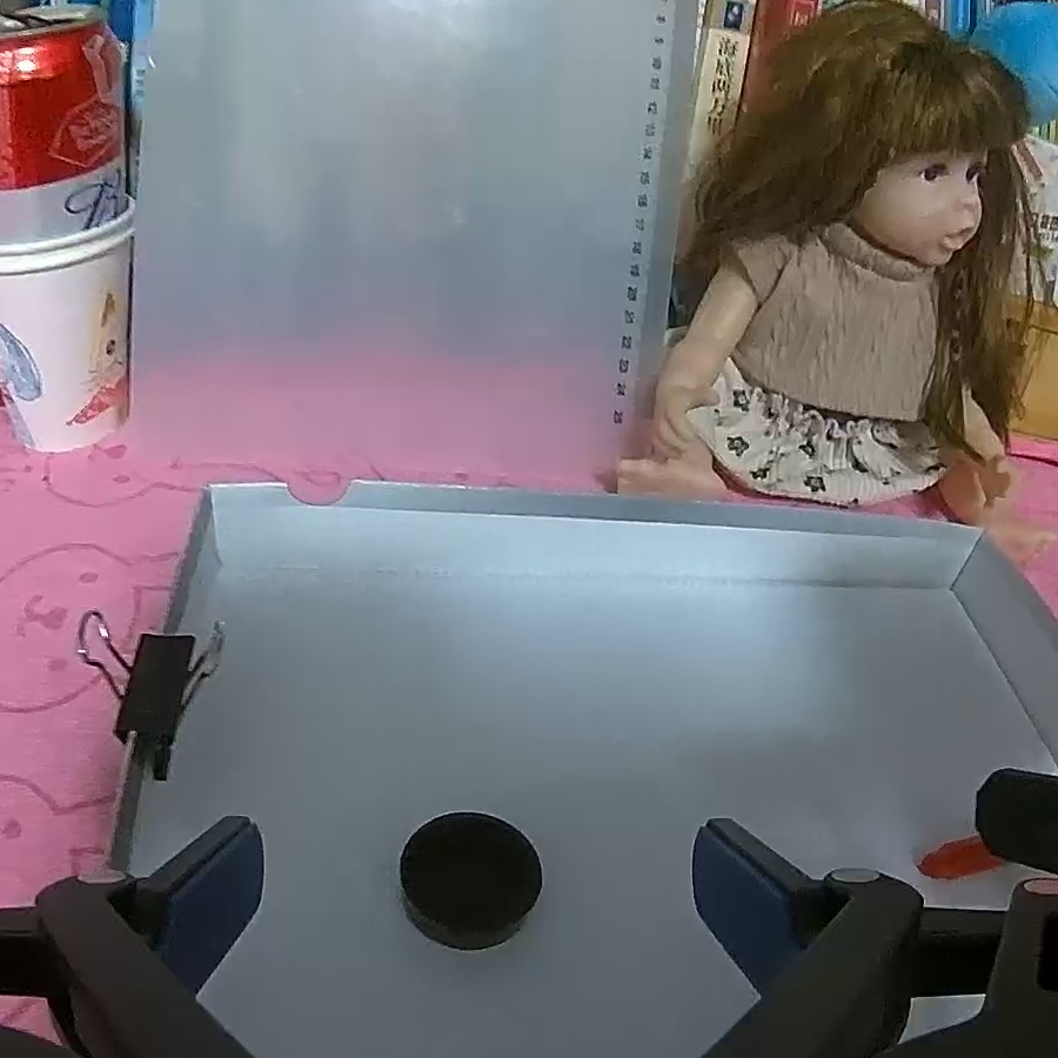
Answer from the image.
Ignore everything else; how wide is the black round cap @ (471, 868)?
a) 0.009 m b) 0.034 m c) 0.017 m d) 0.065 m
-> b)
Taking depth into account, what's the distance between the doll @ (850, 353) and the black binder clip @ (158, 682)?
a) 0.314 m b) 0.212 m c) 0.466 m
-> a)
